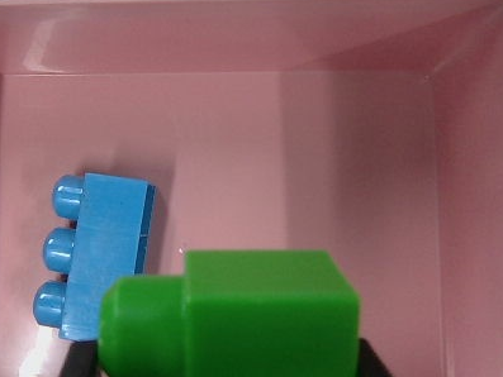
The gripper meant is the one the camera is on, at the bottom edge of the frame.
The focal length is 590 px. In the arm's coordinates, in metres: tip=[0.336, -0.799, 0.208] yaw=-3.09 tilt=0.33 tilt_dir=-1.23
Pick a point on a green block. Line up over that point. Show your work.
Green block: pixel (251, 333)
Spot straight below the gripper: (217, 367)
Gap right in the image: about 0.010 m
Gap up in the image: about 0.013 m
Image right, in the arm's axes = (cos(yaw), sin(yaw)) = (cos(-3.09), sin(-3.09)) = (-0.999, -0.052)
Image up, in the arm's axes = (-sin(yaw), cos(yaw)) = (0.052, -0.999)
Move = gap right * image right + gap up * image up = 0.010 * (-0.999, -0.052) + 0.013 * (0.052, -0.999) = (-0.009, -0.014) m
Target = tip + move = (0.336, -0.799) + (-0.009, -0.014) = (0.327, -0.813) m
Distance to move = sqrt((-0.009)^2 + (-0.014)^2) = 0.017 m
Already lined up (within 0.02 m)? 0.017 < 0.02, so yes
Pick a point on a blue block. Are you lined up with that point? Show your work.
Blue block: pixel (101, 251)
Spot straight below the gripper: (217, 367)
Gap right in the image: about -0.069 m
Gap up in the image: about 0.041 m
Image right, in the arm's axes = (cos(yaw), sin(yaw)) = (cos(-3.09), sin(-3.09)) = (-0.999, -0.052)
Image up, in the arm's axes = (-sin(yaw), cos(yaw)) = (0.052, -0.999)
Move = gap right * image right + gap up * image up = -0.069 * (-0.999, -0.052) + 0.041 * (0.052, -0.999) = (0.071, -0.037) m
Target = tip + move = (0.336, -0.799) + (0.071, -0.037) = (0.407, -0.836) m
Distance to move = sqrt(0.071^2 + (-0.037)^2) = 0.080 m
Lined up (within 0.02 m)? 0.080 >= 0.02, so no
